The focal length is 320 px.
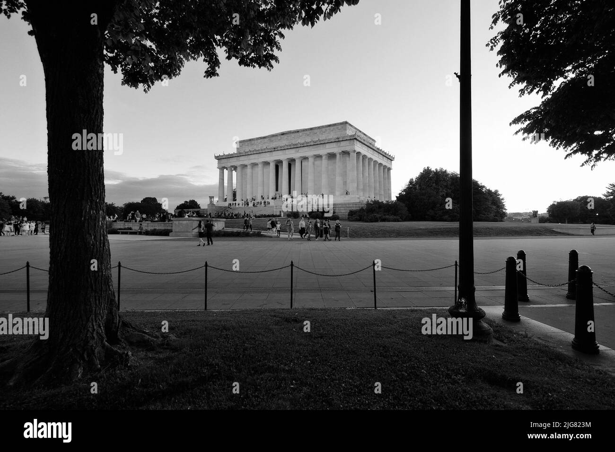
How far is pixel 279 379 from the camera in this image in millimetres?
3775

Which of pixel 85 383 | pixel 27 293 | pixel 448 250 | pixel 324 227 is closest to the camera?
pixel 85 383

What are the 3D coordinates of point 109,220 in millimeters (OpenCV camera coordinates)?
(-35963, -1072, 57219)

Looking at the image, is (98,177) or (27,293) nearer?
(98,177)

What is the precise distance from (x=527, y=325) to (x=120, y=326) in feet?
24.1

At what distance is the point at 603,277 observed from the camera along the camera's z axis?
11219 mm

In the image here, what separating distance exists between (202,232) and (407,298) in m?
20.5

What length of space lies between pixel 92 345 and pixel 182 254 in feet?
51.1

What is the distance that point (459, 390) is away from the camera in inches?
140

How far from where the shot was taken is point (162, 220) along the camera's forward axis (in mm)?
45562

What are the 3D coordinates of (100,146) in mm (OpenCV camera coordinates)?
(-2754, -1058, 4191)

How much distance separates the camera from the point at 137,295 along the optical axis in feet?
29.7

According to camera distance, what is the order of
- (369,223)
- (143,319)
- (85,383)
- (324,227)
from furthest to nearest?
1. (369,223)
2. (324,227)
3. (143,319)
4. (85,383)

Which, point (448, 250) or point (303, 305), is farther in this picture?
point (448, 250)

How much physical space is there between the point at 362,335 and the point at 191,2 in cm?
733

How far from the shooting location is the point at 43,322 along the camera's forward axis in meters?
4.22

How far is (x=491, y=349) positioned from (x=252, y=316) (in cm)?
425

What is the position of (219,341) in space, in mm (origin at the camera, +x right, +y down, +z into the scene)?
(-1357, 1779, 4855)

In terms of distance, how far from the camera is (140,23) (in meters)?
6.71

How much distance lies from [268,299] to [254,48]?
20.3 feet

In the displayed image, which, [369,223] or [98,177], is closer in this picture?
[98,177]

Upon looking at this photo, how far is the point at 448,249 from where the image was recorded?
2131 cm

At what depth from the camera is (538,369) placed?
414 cm
